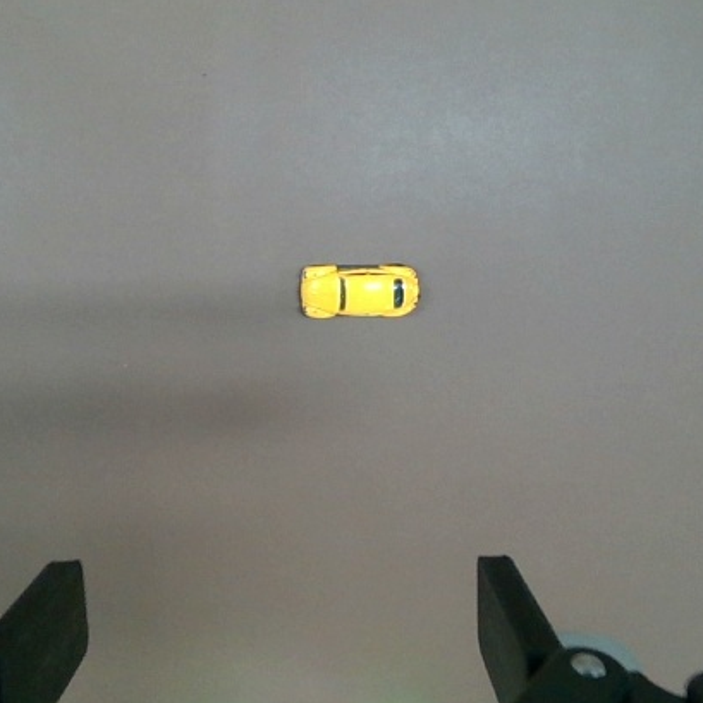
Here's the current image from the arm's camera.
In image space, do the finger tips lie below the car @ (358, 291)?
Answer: Yes.
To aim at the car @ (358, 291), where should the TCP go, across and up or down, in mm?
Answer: Move the gripper 41 millimetres to the right and 41 millimetres up.
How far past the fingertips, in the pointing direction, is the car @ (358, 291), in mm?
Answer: Still 418 millimetres.
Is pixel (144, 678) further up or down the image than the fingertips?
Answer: Pixel (144, 678) is further down in the image.
